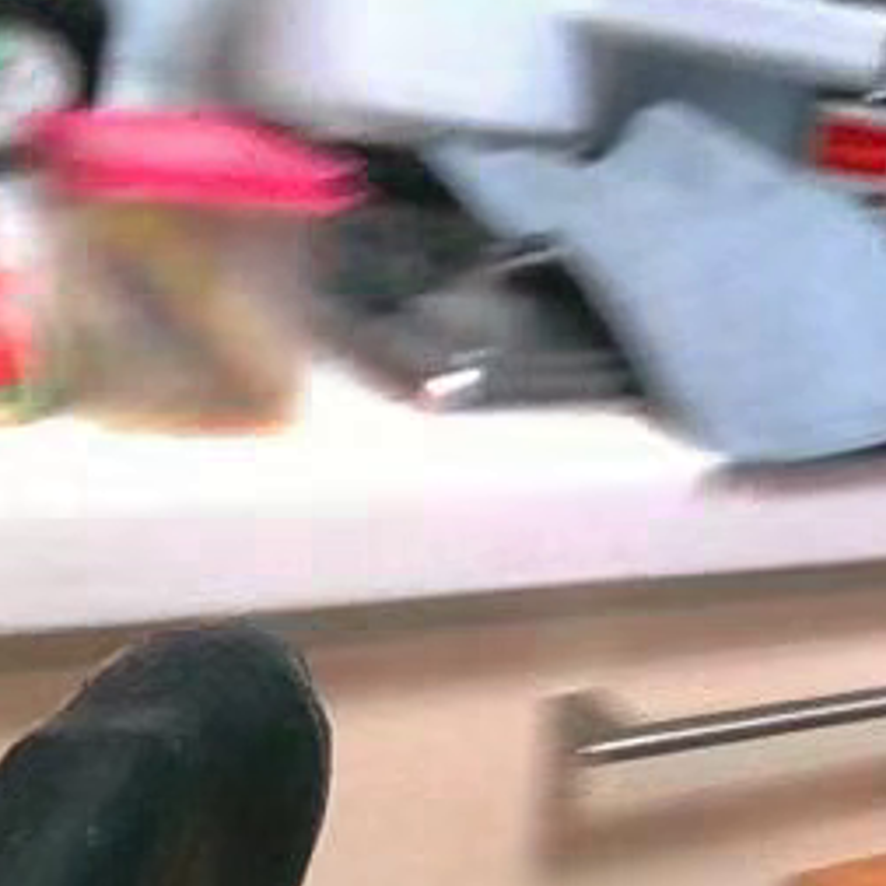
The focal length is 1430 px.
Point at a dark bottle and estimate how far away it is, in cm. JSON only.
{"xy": [29, 57], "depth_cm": 67.9}
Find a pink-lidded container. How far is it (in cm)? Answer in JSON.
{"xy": [194, 215], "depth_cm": 32.8}
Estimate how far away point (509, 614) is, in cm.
39.9
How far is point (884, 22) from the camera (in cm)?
60.3
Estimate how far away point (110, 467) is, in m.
0.327
